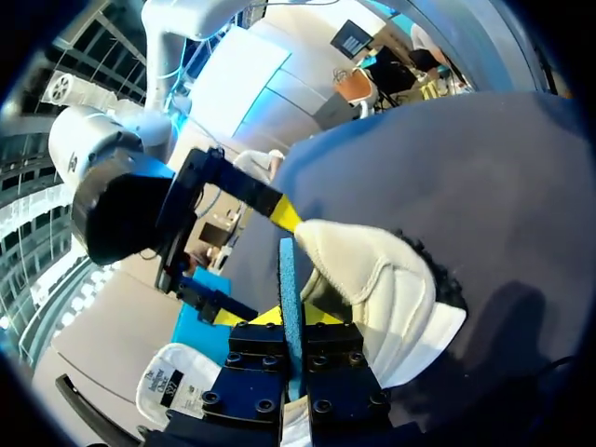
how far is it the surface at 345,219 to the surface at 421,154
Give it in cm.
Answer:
14.4 cm
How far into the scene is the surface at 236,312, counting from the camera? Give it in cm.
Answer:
15.4 cm
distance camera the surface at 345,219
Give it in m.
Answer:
0.284 m
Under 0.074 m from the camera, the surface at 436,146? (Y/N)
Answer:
N
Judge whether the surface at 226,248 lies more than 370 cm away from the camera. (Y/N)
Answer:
N
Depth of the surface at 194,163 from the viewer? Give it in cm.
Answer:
12.2 cm
